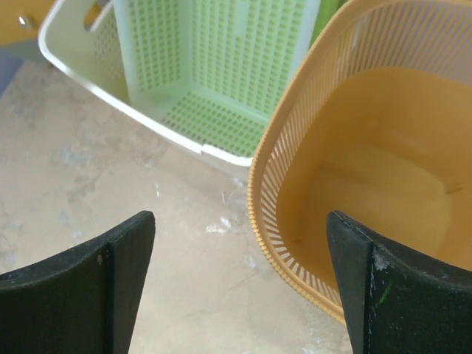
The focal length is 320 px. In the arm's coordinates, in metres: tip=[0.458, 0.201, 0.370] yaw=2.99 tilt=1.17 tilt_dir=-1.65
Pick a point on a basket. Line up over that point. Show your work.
Basket: pixel (405, 143)
Where the gripper would land: (256, 229)
Error right in the picture ≈ 0.180 m
Error up in the picture ≈ 0.143 m
Picture right, in the arm's axes = (cos(yaw), sin(yaw)) = (cos(2.99), sin(2.99)) = (-0.989, 0.151)
Picture up, in the arm's axes = (-sin(yaw), cos(yaw)) = (-0.151, -0.989)
Move = error right × picture right + error up × picture up = 0.180 × (-0.989, 0.151) + 0.143 × (-0.151, -0.989) = (-0.200, -0.114) m
Target = tip + move = (0.458, 0.201) + (-0.200, -0.114) = (0.258, 0.087) m
Distance to move = √((-0.200)² + (-0.114)²) = 0.230 m
Lined up before the move (within 0.02 m)? 0.230 ≥ 0.02, so no
